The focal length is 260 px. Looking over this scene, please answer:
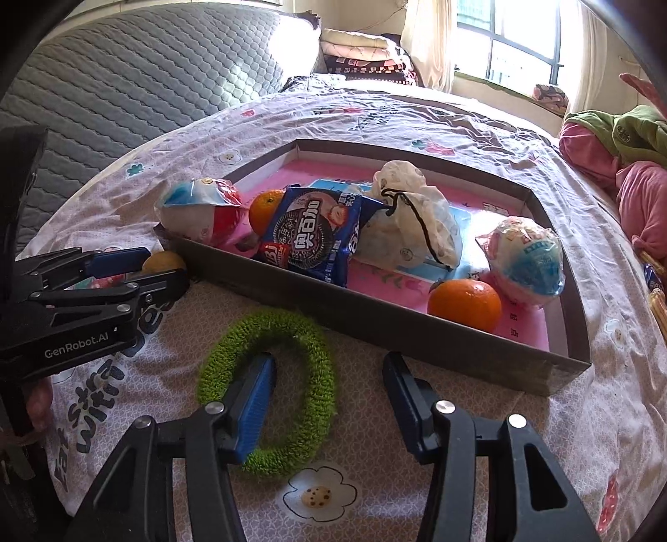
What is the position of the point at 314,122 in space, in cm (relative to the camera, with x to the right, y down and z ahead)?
(-3.2, -32.5, 41.2)

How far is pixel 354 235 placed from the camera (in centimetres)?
14.2

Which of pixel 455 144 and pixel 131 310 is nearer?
pixel 131 310

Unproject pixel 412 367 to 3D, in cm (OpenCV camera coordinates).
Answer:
(4.2, 3.8, 12.2)

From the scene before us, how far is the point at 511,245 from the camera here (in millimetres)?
119

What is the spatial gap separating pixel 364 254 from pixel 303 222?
4.2 cm

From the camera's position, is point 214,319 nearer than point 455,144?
Yes

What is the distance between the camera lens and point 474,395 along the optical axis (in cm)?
10.9

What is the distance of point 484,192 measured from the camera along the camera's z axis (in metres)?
0.234

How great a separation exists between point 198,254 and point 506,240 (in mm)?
190

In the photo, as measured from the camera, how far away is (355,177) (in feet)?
0.860

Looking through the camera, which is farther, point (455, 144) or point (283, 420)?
point (455, 144)

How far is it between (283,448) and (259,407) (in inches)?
0.86

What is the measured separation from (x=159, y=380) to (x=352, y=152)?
0.989ft

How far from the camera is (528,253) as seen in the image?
0.108 m

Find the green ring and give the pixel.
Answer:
[320,382]

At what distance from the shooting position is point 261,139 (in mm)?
343

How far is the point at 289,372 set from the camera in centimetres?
12.2
